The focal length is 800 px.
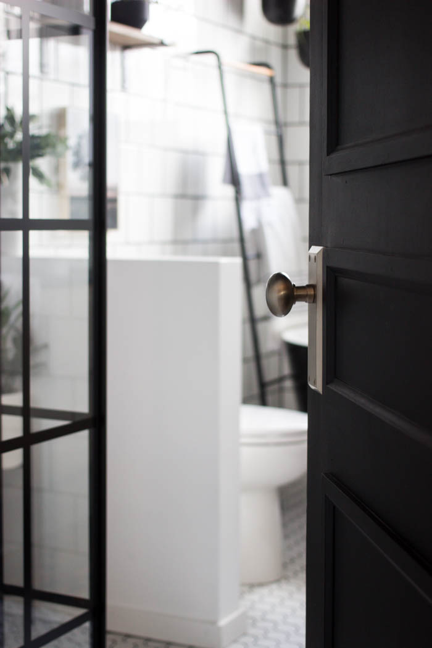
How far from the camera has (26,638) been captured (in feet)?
4.71

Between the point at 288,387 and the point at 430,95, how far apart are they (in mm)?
2953

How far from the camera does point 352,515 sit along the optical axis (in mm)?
824

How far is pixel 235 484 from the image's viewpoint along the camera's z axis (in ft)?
6.64

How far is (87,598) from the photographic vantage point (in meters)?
1.52

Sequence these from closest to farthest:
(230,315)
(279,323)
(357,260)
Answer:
(357,260) < (230,315) < (279,323)

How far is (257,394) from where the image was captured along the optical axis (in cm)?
331

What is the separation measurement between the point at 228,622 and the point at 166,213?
4.44 ft

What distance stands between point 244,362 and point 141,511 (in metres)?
1.25

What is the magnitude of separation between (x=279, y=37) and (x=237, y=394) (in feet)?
6.51

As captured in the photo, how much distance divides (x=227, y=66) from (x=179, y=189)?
23.1 inches

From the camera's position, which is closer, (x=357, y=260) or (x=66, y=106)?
(x=357, y=260)

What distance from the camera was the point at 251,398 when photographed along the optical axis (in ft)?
10.7

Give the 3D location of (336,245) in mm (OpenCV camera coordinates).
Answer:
(129, -84, 854)

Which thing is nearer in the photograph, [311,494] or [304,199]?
[311,494]

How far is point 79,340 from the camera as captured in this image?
4.92 ft

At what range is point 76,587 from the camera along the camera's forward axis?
1.53 meters

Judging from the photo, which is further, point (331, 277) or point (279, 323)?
point (279, 323)

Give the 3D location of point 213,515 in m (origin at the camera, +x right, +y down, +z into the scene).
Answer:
(-0.01, 0.47, 1.96)

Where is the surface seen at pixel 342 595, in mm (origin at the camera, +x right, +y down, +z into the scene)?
(139, 300, 885)

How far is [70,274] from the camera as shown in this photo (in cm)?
150

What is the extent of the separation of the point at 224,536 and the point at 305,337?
3.35 ft

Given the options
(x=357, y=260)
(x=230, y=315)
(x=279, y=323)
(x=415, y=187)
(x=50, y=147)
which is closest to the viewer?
(x=415, y=187)
